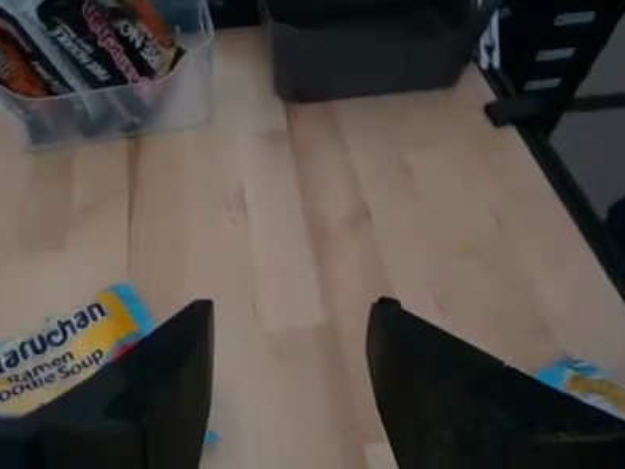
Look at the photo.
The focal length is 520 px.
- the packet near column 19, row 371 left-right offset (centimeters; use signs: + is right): -14.1
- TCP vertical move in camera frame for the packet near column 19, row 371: down
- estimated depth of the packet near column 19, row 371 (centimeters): 28.9
